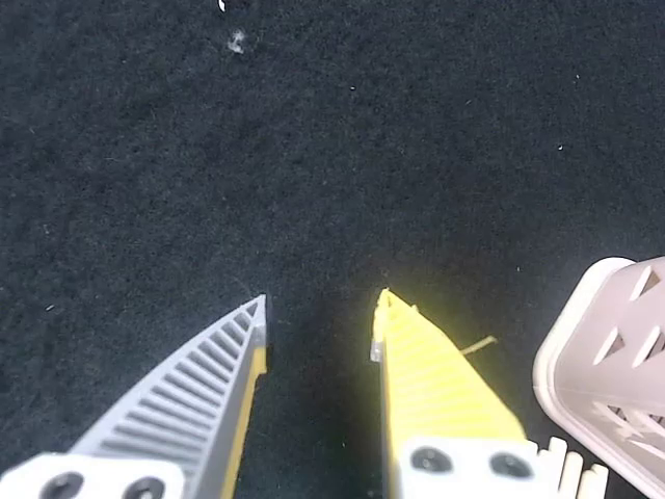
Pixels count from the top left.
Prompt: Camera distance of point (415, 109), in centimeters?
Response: approximately 19.3 centimeters

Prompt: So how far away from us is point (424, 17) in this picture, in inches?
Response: approximately 8.0 inches

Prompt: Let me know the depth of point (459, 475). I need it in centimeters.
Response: approximately 7.5 centimeters

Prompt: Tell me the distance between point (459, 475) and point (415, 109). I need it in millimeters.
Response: approximately 150 millimeters

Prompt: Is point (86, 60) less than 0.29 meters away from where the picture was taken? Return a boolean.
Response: true

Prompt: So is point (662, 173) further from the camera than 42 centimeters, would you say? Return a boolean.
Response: false

